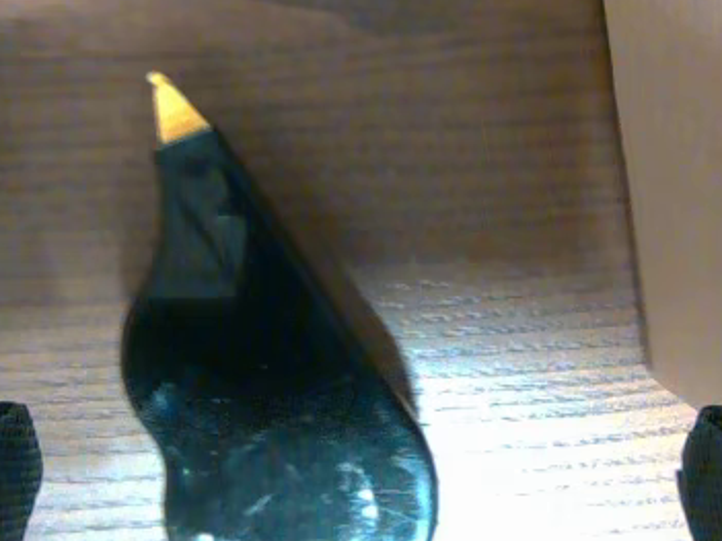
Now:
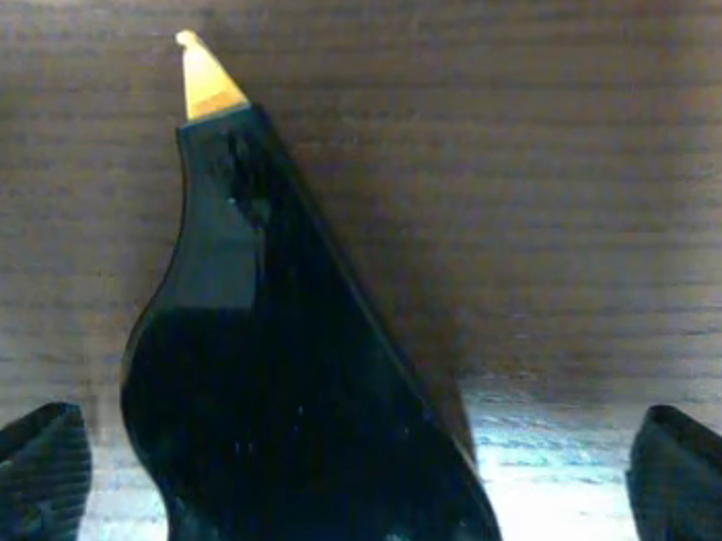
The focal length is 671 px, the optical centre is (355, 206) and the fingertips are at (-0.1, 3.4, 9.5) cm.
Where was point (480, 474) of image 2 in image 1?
[419, 419]
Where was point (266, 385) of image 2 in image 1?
[238, 354]
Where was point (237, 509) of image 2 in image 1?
[220, 450]
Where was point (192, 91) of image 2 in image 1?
[163, 120]
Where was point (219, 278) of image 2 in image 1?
[195, 273]
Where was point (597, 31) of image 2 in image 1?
[484, 54]
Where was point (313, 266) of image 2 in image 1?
[270, 258]
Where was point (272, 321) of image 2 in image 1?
[241, 305]
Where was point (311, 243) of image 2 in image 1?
[267, 241]
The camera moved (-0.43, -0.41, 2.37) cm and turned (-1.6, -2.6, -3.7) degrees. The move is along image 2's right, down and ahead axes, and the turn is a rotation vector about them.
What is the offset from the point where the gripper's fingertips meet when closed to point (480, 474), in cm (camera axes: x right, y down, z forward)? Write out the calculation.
In image 1: (419, 419)
Lens distortion: small
Corrected for the turn = (419, 419) rotated by (1.6, 2.6, 3.7) degrees = (436, 404)
Parallax in y = 404 − 474 = -70 px
Pixels from centre = 404 − 206 = 198 px
Depth = (focal length × move down − pixels from centre × move ahead) ÷ parallax = (671 × (-0.41) − 198 × 2.37) ÷ (-70) = (-275.11 − 469.26) ÷ (-70) = -744.37 ÷ (-70) = 10.6 cm
Right of the camera = (x − centre x) × depth ÷ focal length = (480 − 355) × 10.6 ÷ 671 = 2.0 cm
Down from the camera = (y − centre y) × depth ÷ focal length = (474 − 206) × 10.6 ÷ 671 = 4.2 cm
From the fingertips = (right, down, depth) − fingertips = (2.0, 4.2, 10.6) − (-0.1, 3.4, 9.5) = (2.1, 0.8, 1.1) cm
Is that point where the fingertips would close? maybe
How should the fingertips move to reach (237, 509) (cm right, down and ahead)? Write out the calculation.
In image 1: (220, 450)
Lens distortion: small
Corrected for the turn = (220, 450) rotated by (1.6, 2.6, 3.7) degrees = (238, 419)
Parallax in y = 419 − 509 = -90 px
Pixels from centre = 419 − 206 = 213 px
Depth = (focal length × move down − pixels from centre × move ahead) ÷ parallax = (671 × (-0.41) − 213 × 2.37) ÷ (-90) = (-275.11 − 504.81) ÷ (-90) = -779.92 ÷ (-90) = 8.7 cm
Right of the camera = (x − centre x) × depth ÷ focal length = (237 − 355) × 8.7 ÷ 671 = -1.5 cm
Down from the camera = (y − centre y) × depth ÷ focal length = (509 − 206) × 8.7 ÷ 671 = 3.9 cm
From the fingertips = (right, down, depth) − fingertips = (-1.5, 3.9, 8.7) − (-0.1, 3.4, 9.5) = (-1.4, 0.5, -0.8) cm
Is that point where the fingertips would close? yes
